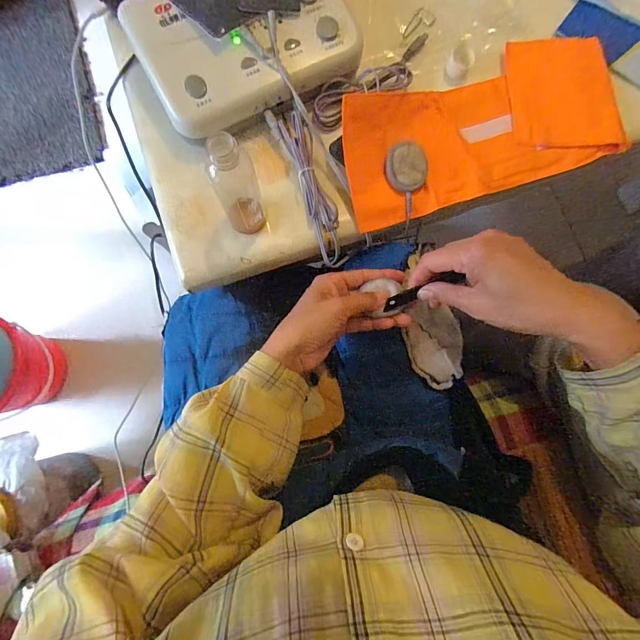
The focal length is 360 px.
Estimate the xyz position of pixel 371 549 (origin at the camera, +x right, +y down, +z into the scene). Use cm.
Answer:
(3.5, 15.6, 24.5)

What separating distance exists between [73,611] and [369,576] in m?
0.196

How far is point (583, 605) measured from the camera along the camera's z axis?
0.661ft

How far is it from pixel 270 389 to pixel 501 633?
217 mm

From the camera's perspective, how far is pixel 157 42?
0.343 meters

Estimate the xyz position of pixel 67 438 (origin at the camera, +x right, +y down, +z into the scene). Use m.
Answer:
(-0.663, 0.311, 0.941)

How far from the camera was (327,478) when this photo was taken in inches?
16.16

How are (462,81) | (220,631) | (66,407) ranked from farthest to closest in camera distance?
1. (66,407)
2. (462,81)
3. (220,631)

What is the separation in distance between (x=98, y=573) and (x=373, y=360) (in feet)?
1.042

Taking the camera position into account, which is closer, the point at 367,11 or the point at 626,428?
the point at 626,428

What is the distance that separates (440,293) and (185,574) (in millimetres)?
298

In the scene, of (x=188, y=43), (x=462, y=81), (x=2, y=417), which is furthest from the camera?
(x=2, y=417)

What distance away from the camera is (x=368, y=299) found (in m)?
0.353

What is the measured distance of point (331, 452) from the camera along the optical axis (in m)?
0.422

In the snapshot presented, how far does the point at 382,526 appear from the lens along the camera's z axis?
0.259 meters

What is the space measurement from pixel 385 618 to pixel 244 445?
154mm

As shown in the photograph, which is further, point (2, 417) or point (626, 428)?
point (2, 417)

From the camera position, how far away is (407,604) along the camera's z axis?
0.214 metres

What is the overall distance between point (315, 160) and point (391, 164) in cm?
7.9

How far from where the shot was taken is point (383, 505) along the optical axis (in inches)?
10.92

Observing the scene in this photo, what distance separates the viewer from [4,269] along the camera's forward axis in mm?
1069

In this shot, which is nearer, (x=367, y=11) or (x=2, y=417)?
(x=367, y=11)

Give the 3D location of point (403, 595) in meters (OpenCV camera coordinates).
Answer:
(0.051, 0.167, 0.218)
